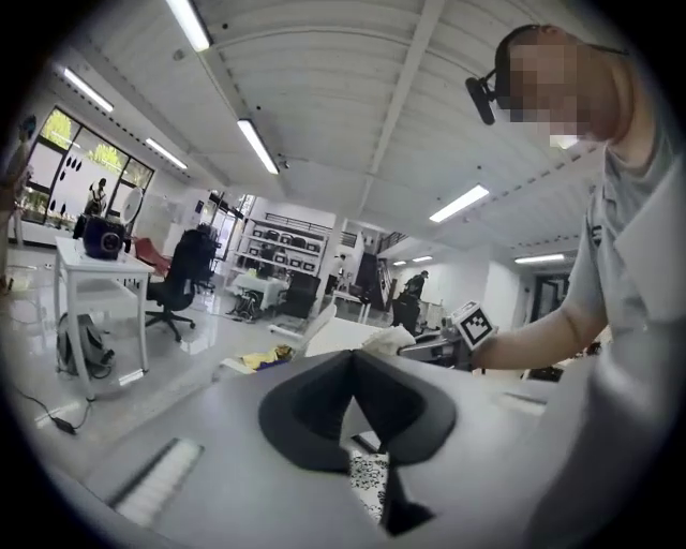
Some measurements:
[request] I'd like to know the distance between the cloth at (x=388, y=341) and the surface at (x=321, y=144). Roughly is fine.
[reply] Approx. 2.7 meters.
[request] Report the depth value at the cloth at (x=388, y=341). Roughly is fine.
[reply] Approx. 0.3 meters.
[request] The surface at (x=406, y=255) farther than the surface at (x=465, y=337) by? Roughly is fine.
[reply] Approx. 4.9 meters.
[request] Along the viewing direction, how far away is the surface at (x=288, y=323)? Roughly is fine.
[reply] Approx. 2.8 meters.
[request] Report the point-to-point distance between the surface at (x=288, y=323) and the surface at (x=315, y=197). Roughly is fine.
[reply] Approx. 3.0 meters.
[request] which one is more distant the surface at (x=321, y=144) or the surface at (x=315, y=197)
[reply] The surface at (x=315, y=197).
[request] From this vantage point, how far off is the surface at (x=443, y=156)? Roughly is fine.
[reply] Approx. 1.6 meters.
[request] What's the range from the camera to the surface at (x=304, y=157)? Roughly is fine.
[reply] Approx. 2.4 meters.
